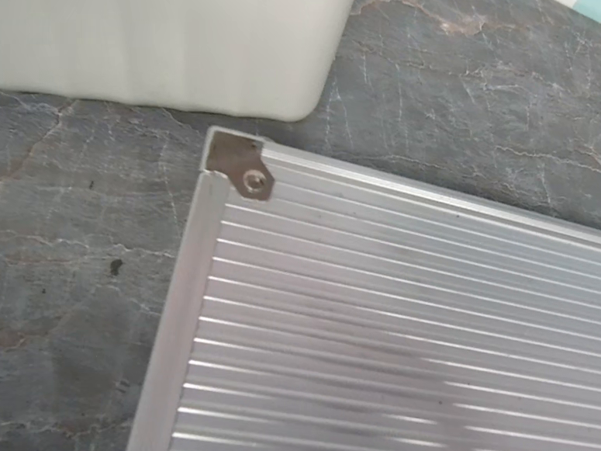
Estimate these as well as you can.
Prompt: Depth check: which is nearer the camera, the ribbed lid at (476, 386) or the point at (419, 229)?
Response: The ribbed lid at (476, 386).

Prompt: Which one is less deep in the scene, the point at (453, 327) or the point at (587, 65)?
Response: The point at (453, 327).

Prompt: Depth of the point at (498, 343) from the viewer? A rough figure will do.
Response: 15 cm.

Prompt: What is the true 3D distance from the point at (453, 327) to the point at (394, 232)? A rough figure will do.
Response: 3 cm.

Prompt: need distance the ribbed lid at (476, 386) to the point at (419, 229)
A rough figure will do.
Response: 5 cm.

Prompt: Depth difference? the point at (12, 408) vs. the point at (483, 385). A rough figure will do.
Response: 3 cm.

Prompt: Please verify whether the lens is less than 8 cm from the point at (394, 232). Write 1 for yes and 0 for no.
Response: 0

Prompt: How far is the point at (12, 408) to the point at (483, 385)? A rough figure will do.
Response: 14 cm.

